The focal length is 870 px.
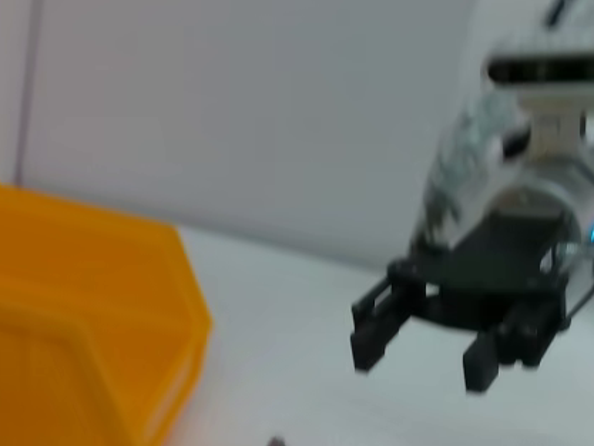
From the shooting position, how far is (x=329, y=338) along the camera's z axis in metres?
0.686

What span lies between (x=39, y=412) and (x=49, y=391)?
15mm

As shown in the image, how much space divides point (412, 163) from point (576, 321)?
0.214 m

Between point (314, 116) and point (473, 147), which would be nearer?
point (314, 116)

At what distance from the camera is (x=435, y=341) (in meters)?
0.717

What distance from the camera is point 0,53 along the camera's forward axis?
2.540ft

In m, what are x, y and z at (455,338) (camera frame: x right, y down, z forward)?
(0.133, 0.097, 0.727)

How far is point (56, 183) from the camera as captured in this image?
0.865 metres

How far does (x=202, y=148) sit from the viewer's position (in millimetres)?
835

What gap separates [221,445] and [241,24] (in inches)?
16.12

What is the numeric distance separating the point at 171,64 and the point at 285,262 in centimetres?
21.2

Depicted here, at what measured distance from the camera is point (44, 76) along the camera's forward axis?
829mm

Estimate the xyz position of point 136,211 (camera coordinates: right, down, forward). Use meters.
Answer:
(-0.159, -0.011, 0.864)

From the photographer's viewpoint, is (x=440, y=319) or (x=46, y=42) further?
(x=46, y=42)

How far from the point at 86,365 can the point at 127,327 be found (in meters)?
0.131

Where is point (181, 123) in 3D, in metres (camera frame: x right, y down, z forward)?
(-0.110, -0.095, 0.828)

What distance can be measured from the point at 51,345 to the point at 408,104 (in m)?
0.480

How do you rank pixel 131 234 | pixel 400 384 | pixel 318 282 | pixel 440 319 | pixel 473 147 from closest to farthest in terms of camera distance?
pixel 440 319, pixel 131 234, pixel 400 384, pixel 318 282, pixel 473 147

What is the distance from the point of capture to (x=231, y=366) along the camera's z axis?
2.027 ft

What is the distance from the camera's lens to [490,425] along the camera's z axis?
0.611 metres

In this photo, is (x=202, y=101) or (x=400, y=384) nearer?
(x=400, y=384)

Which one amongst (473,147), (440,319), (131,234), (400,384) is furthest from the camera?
(473,147)

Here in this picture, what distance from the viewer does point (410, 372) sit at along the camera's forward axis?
26.00 inches
